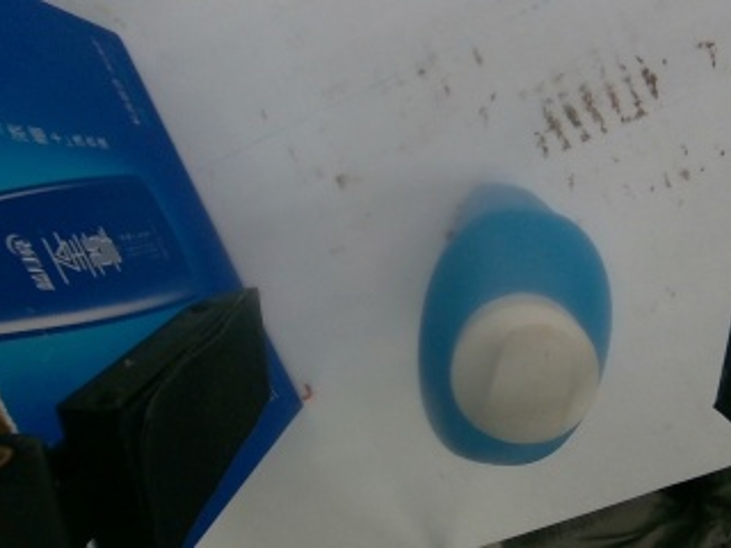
How wide do my fingers need to spread to hold the white cap located at column 526, row 368? No need to be exact. Tell me briefly.
Looks like 3 centimeters.
